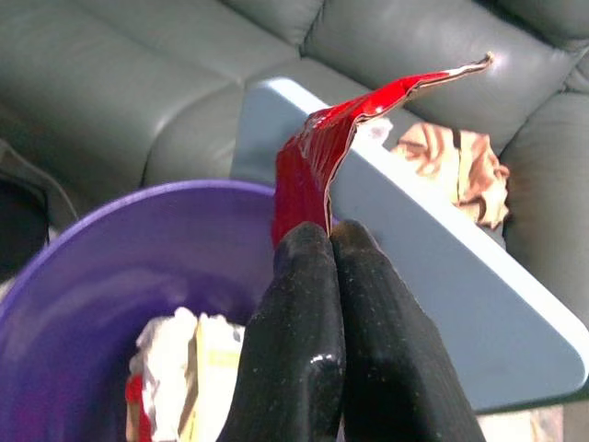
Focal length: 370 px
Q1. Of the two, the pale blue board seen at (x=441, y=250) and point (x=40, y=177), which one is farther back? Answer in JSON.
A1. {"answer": "point (x=40, y=177)"}

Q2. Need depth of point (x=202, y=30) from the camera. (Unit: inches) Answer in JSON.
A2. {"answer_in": 30.7}

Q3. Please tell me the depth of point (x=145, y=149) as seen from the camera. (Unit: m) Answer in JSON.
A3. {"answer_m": 0.573}

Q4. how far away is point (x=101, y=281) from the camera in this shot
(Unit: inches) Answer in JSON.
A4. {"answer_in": 12.0}

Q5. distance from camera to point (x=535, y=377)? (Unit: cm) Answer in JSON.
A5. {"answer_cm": 30.0}

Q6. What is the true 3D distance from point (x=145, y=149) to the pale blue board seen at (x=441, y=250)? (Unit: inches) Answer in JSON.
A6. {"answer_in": 18.0}

